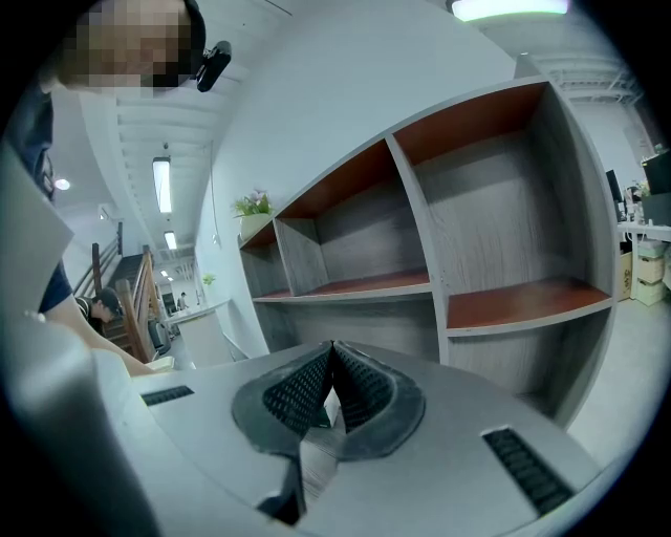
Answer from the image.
the spot at pixel [398, 145] range from camera = 18 cm
farther from viewpoint the spot at pixel [431, 316] vs the spot at pixel [277, 333] = the spot at pixel [277, 333]
the spot at pixel [414, 150] distance to camera = 21 cm
depth at the spot at pixel [435, 217] = 27 cm
the spot at pixel [253, 150] depth (from camera) = 66 cm
true distance the spot at pixel [261, 174] to the spot at pixel [277, 333] = 71 cm
the spot at pixel [261, 174] range from camera = 63 cm
d(the spot at pixel [431, 316], the spot at pixel [414, 150]) = 32 cm
